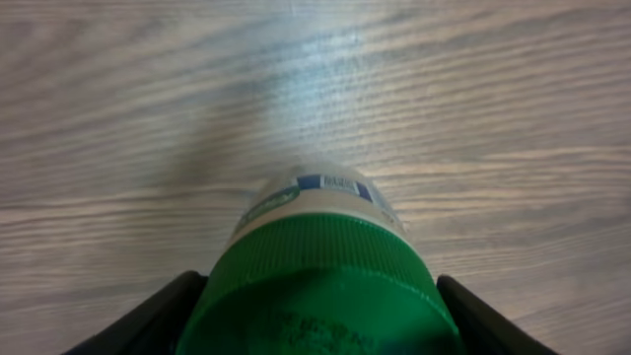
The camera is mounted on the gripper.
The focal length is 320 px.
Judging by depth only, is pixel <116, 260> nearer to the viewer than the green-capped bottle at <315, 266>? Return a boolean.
false
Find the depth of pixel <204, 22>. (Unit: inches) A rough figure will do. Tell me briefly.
The depth of pixel <204, 22> is 9 in.
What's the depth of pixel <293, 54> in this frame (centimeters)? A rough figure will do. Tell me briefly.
The depth of pixel <293, 54> is 24 cm.
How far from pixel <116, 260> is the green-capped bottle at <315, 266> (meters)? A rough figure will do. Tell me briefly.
The Euclidean distance from the green-capped bottle at <315, 266> to pixel <116, 260> measures 0.24 m.
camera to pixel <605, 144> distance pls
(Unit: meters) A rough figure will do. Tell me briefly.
In this image, the depth of pixel <605, 144> is roughly 0.30 m.
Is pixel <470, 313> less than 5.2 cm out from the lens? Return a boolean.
false
